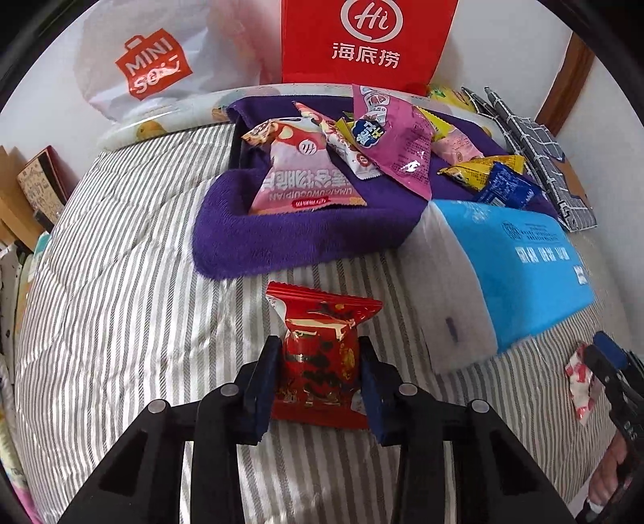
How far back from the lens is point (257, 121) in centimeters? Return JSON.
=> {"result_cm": 21.4}
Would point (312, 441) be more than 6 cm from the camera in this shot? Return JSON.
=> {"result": true}
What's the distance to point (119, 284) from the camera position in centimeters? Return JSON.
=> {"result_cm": 13.7}
